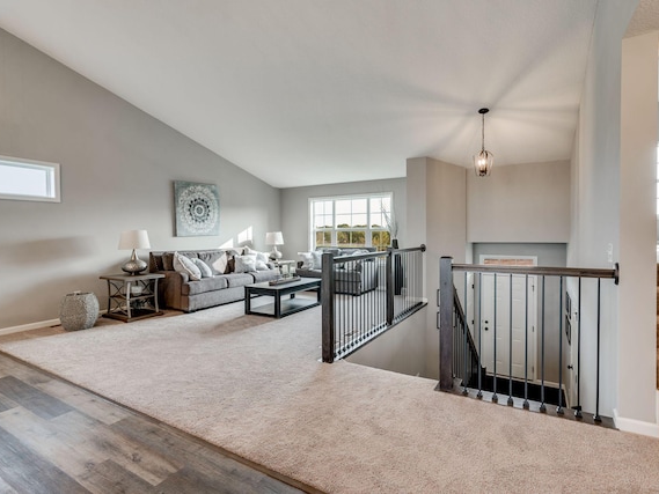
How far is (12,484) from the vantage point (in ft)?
5.71

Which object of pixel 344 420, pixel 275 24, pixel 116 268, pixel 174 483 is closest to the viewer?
pixel 174 483

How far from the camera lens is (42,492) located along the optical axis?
1682mm

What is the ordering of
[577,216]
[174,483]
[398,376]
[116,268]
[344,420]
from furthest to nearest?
[116,268] > [577,216] > [398,376] > [344,420] > [174,483]

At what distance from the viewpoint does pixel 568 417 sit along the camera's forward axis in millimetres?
2149

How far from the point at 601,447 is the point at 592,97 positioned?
8.89 feet

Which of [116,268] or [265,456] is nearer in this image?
[265,456]

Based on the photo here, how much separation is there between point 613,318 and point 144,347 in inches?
162

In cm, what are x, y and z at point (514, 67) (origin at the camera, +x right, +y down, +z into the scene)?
(186, -180, 350)

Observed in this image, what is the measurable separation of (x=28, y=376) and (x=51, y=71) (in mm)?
4084

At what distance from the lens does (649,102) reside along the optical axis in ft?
6.08

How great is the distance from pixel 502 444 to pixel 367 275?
4208 mm

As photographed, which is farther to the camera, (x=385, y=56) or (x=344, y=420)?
(x=385, y=56)

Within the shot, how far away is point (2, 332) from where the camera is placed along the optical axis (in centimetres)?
440

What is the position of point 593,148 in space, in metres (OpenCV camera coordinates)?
(2.20, -0.82, 2.89)

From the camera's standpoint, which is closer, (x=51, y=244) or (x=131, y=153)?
(x=51, y=244)

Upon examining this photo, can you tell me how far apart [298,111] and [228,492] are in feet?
14.9

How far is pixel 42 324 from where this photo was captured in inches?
187

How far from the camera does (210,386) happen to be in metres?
2.78

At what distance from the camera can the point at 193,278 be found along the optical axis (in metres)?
5.53

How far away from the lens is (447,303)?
2.64 metres

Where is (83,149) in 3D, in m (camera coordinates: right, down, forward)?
(-3.55, -1.41, 5.13)

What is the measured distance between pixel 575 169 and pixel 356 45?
3.44 metres
